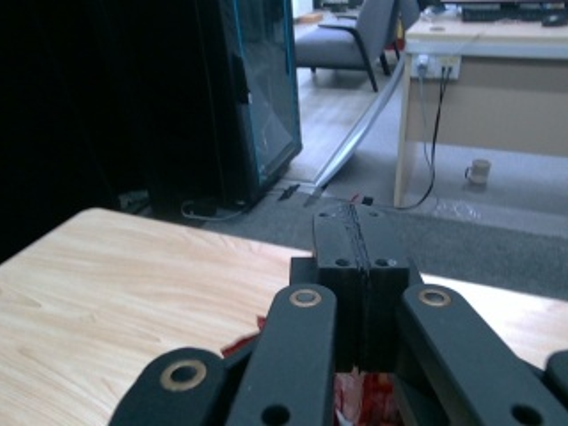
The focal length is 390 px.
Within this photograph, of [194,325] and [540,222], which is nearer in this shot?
[194,325]

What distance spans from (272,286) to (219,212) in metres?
1.299

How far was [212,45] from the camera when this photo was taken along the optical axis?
1.292 meters

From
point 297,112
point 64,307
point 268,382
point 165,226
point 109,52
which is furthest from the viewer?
point 297,112

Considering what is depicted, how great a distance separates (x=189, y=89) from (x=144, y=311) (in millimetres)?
1081

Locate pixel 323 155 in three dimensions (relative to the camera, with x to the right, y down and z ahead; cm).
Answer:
(22.9, -32.5, 216.9)

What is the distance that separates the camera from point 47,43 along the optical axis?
4.049 feet

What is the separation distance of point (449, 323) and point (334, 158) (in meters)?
1.972

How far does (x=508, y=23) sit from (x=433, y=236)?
0.821 meters

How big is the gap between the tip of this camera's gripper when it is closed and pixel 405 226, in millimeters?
1536

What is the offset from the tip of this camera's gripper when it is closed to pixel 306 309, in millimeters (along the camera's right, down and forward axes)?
(-14, 11, -44)

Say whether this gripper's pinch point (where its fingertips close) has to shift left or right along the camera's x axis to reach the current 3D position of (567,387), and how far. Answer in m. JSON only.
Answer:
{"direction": "right", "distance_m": 0.020}

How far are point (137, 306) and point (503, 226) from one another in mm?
1479

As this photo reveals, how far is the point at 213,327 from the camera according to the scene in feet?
1.422

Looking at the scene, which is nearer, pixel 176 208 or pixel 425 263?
pixel 425 263

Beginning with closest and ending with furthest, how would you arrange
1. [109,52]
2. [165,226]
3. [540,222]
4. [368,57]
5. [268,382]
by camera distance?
[268,382] < [165,226] < [109,52] < [540,222] < [368,57]

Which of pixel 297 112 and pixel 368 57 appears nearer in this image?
pixel 297 112

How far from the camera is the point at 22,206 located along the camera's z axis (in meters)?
1.284

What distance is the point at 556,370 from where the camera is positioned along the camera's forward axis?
0.171 ft

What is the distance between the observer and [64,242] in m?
0.599

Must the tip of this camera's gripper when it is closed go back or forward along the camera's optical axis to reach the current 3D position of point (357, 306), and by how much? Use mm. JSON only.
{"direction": "back", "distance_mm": 31}

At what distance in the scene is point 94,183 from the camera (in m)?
1.491

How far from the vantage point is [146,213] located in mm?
1711

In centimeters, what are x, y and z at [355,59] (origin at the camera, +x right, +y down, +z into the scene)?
(56.9, -120.9, 299.4)

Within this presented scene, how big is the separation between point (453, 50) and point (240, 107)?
76.4cm

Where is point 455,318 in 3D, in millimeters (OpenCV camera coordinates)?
(29, 18, 63)

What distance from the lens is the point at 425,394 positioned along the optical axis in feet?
0.227
